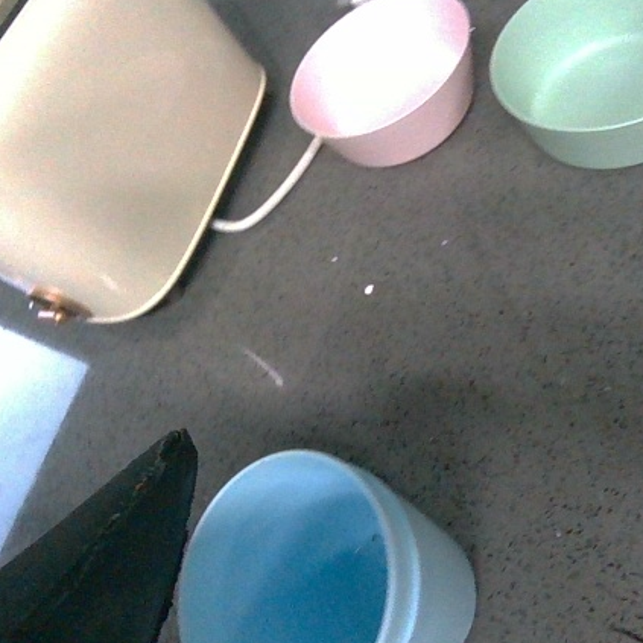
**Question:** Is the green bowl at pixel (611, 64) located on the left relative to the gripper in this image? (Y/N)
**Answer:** N

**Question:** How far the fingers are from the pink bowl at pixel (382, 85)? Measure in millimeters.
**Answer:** Around 344mm

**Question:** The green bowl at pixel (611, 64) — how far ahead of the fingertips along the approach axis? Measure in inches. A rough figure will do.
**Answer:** Around 11in

